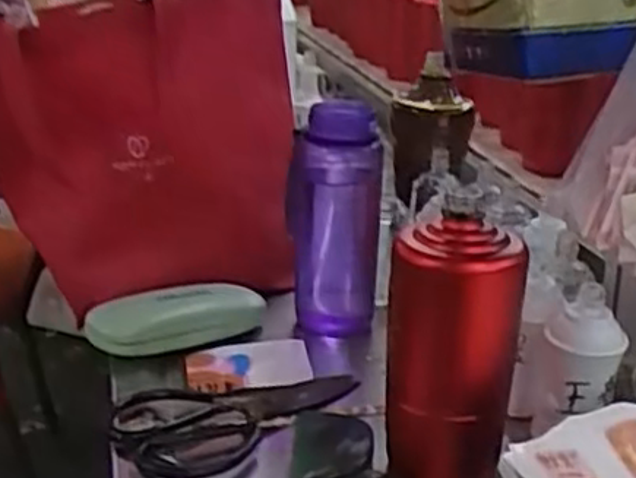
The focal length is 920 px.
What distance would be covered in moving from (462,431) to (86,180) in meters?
0.378

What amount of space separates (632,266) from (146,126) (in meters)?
0.410

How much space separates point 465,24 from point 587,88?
0.654m

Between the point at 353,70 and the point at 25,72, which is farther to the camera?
the point at 353,70

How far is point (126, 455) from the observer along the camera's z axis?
2.011 feet

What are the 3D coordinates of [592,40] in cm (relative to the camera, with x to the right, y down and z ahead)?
(16.2, -11.7, 53.8)

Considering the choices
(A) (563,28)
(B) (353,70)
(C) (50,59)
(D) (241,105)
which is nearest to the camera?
(A) (563,28)

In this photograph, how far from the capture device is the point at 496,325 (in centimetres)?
56.9

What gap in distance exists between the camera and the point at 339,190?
0.772 m

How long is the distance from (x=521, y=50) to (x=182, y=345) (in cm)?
35.7

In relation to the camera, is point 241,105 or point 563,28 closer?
point 563,28

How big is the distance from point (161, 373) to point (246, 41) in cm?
29.5

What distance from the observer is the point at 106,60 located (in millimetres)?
747

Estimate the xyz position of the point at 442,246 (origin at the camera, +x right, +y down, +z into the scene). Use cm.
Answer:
(7.4, 0.4, 54.2)

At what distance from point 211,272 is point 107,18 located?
22.8cm

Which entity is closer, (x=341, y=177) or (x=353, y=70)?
(x=341, y=177)

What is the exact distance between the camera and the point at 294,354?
742 millimetres

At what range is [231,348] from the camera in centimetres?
74.3

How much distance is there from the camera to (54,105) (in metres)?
0.738

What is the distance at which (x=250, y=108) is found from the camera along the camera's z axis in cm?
81.6

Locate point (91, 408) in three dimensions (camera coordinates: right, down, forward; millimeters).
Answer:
(-460, 345, 1870)

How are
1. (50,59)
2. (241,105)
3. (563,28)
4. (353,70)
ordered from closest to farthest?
(563,28) → (50,59) → (241,105) → (353,70)

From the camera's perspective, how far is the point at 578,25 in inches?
20.71
